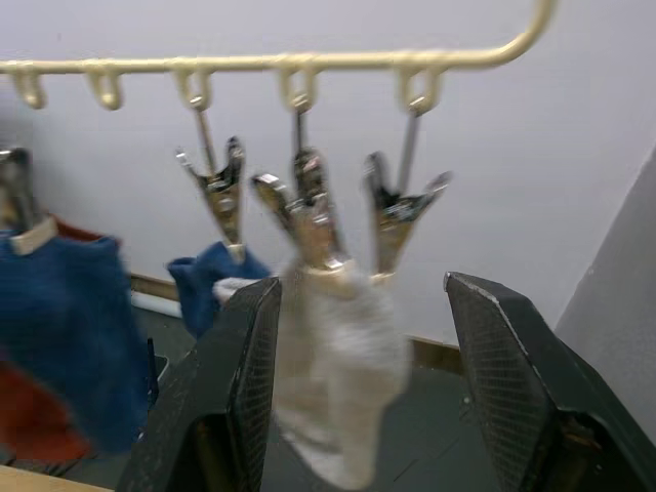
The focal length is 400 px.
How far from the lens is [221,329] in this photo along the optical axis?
76 mm

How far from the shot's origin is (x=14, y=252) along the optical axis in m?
0.21

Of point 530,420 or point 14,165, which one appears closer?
point 530,420

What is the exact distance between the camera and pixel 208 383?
0.06 metres

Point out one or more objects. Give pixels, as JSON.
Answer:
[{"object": "light grey sock", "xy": [334, 375]}]

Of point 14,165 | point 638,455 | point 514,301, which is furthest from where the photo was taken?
point 14,165

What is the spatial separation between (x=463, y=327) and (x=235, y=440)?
0.06m

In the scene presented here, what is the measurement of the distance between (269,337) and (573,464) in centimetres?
5.8

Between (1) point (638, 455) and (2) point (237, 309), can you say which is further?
(2) point (237, 309)

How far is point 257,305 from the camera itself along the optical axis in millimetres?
82

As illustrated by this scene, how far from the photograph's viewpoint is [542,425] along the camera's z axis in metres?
0.06

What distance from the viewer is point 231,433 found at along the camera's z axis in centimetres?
6.2

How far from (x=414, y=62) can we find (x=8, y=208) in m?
0.20

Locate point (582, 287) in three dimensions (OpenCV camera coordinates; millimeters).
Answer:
(575, 95, 902)

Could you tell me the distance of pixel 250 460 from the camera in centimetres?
7.0

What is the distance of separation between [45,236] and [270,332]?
207 mm

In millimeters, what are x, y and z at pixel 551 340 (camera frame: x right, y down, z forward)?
(39, 17, 70)

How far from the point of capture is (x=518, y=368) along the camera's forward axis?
0.07m
